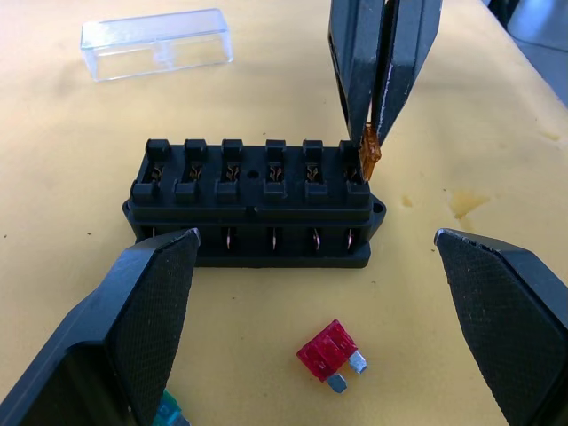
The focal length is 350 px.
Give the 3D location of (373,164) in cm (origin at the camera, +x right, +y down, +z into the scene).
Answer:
(3.5, -1.8, 13.5)

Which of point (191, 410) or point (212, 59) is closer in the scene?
point (191, 410)

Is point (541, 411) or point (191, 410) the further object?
point (191, 410)

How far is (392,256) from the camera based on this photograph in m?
0.151

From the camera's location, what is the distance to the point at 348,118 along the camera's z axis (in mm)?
135

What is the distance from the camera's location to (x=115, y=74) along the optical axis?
0.790 ft

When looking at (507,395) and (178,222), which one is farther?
(178,222)

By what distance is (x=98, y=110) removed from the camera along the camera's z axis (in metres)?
0.217

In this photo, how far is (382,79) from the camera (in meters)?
0.120

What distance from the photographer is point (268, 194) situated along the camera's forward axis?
131 millimetres

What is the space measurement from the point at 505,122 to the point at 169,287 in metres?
0.217

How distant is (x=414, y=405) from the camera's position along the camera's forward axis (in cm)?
11.3

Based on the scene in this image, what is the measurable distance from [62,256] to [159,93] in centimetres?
12.2

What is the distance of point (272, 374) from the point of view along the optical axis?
12.1 cm

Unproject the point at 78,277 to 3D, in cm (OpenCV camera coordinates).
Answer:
(-8.6, 2.8, 14.7)

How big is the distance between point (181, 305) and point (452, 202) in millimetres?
137

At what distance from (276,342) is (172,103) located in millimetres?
161

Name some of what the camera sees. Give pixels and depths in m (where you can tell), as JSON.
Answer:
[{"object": "red fuse", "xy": [333, 356], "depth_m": 0.120}, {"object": "black fuse box", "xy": [253, 191], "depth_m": 0.138}, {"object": "clear cover", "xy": [157, 42]}]
